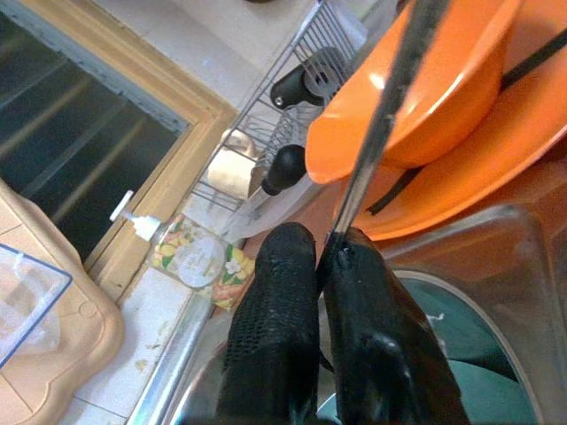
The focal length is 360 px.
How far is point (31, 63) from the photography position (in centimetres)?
66.6

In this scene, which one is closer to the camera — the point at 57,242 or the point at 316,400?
the point at 316,400

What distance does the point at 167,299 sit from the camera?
1.745ft

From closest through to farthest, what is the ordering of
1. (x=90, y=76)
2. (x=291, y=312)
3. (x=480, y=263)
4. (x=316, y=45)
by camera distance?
(x=291, y=312), (x=480, y=263), (x=316, y=45), (x=90, y=76)

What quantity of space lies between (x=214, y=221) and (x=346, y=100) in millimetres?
363

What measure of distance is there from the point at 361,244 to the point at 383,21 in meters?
0.62

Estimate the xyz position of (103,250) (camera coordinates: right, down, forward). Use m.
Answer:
(-0.286, 0.056, 0.553)

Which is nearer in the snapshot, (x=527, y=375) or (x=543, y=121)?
(x=527, y=375)

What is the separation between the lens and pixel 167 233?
17.10 inches

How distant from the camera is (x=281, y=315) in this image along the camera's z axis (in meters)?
0.06

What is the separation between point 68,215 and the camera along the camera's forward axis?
57.8 cm

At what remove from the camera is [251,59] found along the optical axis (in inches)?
33.66

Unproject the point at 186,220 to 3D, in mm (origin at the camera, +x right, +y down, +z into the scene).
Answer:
(-125, 7, 446)

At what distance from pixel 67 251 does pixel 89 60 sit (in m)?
0.43

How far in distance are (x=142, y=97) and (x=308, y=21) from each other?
1.262 ft

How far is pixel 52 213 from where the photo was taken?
56.7 cm

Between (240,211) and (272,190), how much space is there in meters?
0.14

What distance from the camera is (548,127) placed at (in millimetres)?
174

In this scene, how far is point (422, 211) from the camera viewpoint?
0.22 meters

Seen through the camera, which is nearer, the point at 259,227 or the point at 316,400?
the point at 316,400

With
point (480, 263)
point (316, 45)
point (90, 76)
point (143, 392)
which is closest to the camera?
point (480, 263)

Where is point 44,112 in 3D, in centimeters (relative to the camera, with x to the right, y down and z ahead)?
(-44.2, -18.6, 64.5)

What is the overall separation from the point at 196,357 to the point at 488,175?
38.7 cm
